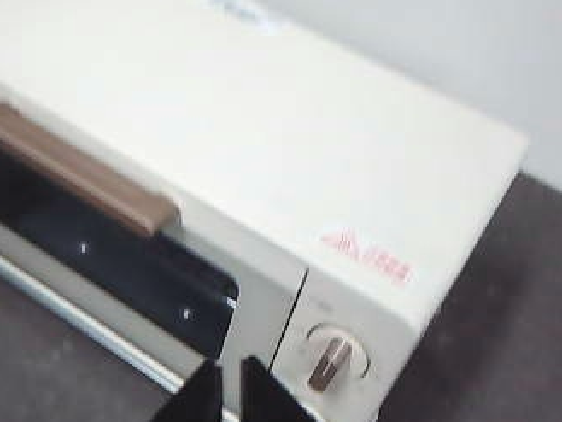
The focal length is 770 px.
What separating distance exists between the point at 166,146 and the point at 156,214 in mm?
43

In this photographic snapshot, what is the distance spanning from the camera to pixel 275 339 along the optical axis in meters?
0.447

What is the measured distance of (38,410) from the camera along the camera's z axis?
518 mm

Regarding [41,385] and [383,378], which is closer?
[383,378]

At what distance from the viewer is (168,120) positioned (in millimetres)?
448

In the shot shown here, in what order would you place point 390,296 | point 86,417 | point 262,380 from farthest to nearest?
point 86,417
point 390,296
point 262,380

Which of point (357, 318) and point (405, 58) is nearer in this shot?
point (357, 318)

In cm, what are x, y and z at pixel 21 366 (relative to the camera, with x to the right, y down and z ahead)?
(-18.4, 11.1, 53.9)

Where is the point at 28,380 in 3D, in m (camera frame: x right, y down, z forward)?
(-0.177, 0.119, 0.533)

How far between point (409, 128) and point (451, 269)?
0.118 meters

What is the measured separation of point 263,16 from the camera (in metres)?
0.562

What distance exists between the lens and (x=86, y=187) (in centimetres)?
41.6

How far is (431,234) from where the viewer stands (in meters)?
0.432

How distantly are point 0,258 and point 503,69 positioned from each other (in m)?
0.521

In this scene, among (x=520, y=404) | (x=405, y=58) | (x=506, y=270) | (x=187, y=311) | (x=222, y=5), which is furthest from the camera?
(x=405, y=58)

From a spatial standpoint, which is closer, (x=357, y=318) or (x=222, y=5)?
(x=357, y=318)

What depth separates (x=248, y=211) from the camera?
412mm

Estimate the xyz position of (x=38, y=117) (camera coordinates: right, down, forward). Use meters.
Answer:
(-0.141, -0.055, 0.438)

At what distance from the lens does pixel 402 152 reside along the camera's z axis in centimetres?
48.0

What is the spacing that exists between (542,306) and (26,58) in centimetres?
49.6

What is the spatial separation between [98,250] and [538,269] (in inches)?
17.29

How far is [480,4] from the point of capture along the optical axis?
767 millimetres

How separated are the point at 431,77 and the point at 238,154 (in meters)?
0.450
